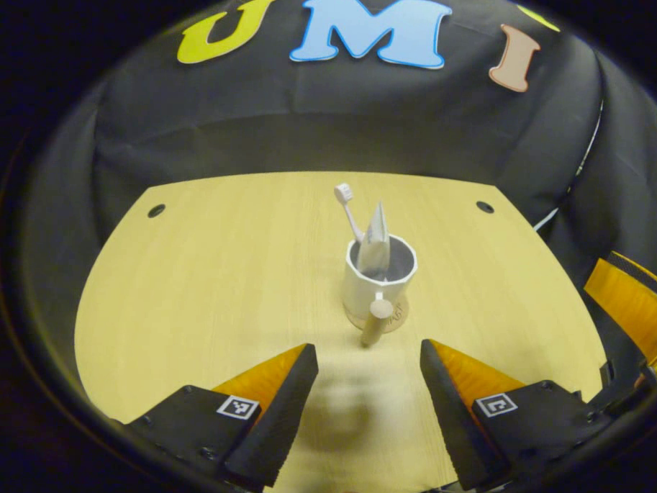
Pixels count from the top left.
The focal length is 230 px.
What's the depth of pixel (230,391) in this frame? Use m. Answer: 0.083 m
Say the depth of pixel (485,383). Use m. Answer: 0.071 m
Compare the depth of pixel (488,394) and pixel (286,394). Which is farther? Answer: Pixel (286,394)
